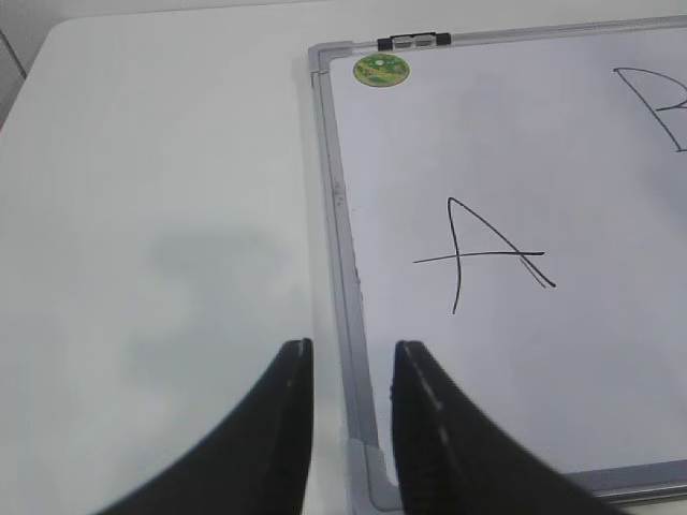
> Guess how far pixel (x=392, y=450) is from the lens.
It's about 30 centimeters away.
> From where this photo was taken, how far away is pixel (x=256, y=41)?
It's 57 centimeters away.
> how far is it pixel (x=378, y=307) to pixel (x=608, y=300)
roughly 15 centimeters
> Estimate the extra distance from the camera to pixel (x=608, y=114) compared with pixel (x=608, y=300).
Close to 12 centimeters.
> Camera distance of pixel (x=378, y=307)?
Pixel (x=378, y=307) sits about 36 centimeters away.
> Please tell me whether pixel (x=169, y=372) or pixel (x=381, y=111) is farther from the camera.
It would be pixel (x=381, y=111).
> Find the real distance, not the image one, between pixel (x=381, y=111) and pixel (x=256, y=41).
roughly 18 centimeters
